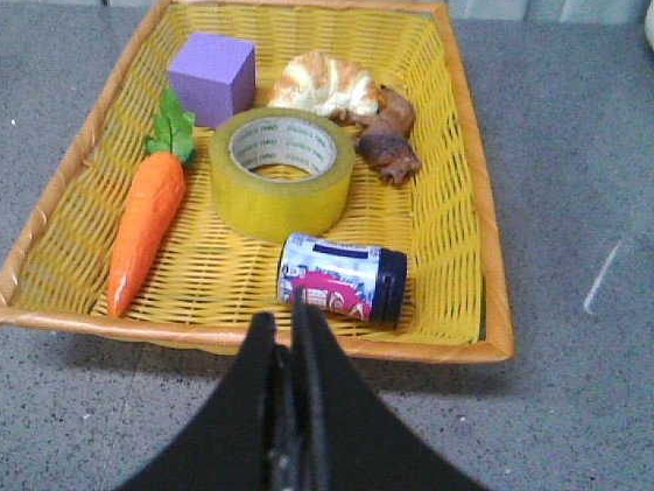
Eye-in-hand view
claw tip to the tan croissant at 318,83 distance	406 millimeters.
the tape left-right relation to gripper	Left.
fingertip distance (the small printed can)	236 millimeters.
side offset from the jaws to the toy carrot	Left by 94 millimeters.
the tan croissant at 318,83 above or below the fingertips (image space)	Above.
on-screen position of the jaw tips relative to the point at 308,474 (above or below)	Above.
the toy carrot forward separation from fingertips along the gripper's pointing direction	303 millimeters.
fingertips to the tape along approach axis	278 millimeters.
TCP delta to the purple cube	Left by 61 millimeters / up by 1 millimeter / forward by 394 millimeters.
